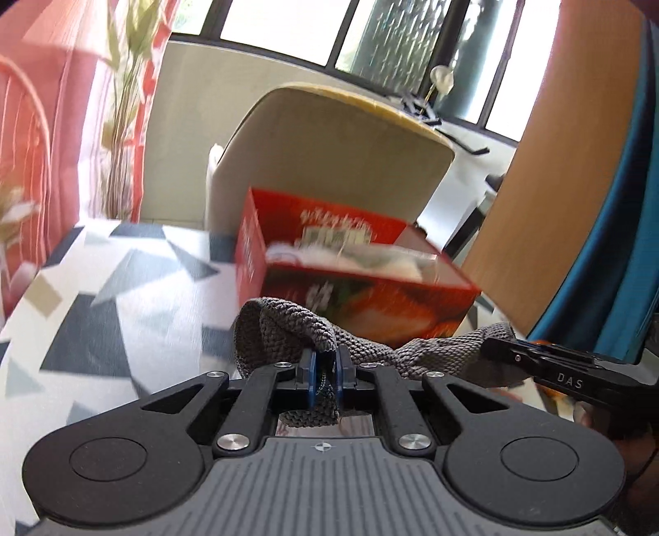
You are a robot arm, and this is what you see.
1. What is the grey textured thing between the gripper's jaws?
It is a knitted-looking piece of cloth.
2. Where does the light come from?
Bright windows at the back
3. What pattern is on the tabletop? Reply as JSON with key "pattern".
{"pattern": "geometric shapes"}
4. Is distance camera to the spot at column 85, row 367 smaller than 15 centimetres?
no
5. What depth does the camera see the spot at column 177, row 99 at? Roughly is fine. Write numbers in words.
one hundred twenty-nine centimetres
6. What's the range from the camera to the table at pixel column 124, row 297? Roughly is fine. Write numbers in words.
thirty-five centimetres
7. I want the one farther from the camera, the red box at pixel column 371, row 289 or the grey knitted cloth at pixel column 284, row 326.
the red box
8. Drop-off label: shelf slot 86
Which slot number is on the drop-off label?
Slot 86
